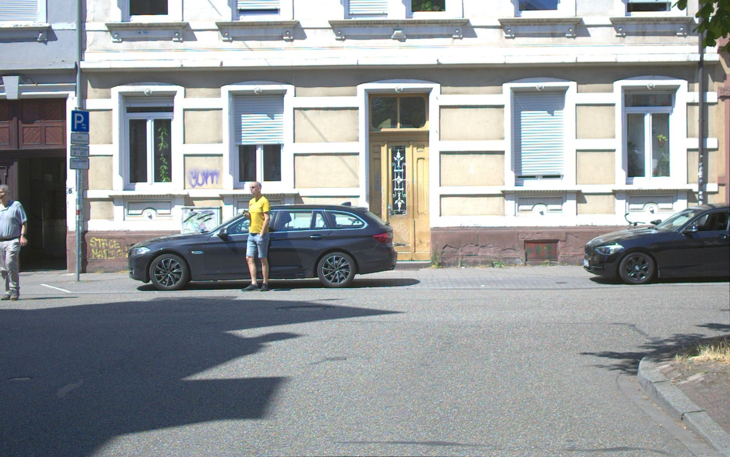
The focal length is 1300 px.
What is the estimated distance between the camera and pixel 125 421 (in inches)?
366

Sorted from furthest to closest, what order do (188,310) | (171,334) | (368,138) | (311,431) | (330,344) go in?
(368,138)
(188,310)
(171,334)
(330,344)
(311,431)

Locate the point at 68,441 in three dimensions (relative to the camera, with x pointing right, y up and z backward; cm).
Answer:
(-190, -140, -842)

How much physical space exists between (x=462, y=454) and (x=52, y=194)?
2857 cm

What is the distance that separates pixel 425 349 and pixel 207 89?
15.9 m

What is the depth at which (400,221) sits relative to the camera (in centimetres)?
2807

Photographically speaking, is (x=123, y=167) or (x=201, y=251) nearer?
(x=201, y=251)

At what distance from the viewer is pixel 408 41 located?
27.8 meters

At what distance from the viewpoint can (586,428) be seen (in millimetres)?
8729

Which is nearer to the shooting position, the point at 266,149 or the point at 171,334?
the point at 171,334

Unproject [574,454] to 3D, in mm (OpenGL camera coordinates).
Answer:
(1293, -1397, -7960)

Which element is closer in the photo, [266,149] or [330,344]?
[330,344]

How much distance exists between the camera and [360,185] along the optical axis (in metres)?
27.8

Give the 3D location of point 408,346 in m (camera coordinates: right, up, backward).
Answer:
(0.47, -1.25, -13.44)

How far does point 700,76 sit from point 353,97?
7386 millimetres

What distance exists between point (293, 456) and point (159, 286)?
16.8m

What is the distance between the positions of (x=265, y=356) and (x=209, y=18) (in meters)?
16.2

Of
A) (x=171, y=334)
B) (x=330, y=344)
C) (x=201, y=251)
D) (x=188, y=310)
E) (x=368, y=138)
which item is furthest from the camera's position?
(x=368, y=138)

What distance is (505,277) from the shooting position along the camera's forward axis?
25103 mm

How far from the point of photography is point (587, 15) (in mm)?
27602

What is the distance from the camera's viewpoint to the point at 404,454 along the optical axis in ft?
26.1

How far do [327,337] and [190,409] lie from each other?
4671 mm

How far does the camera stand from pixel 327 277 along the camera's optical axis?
76.3ft
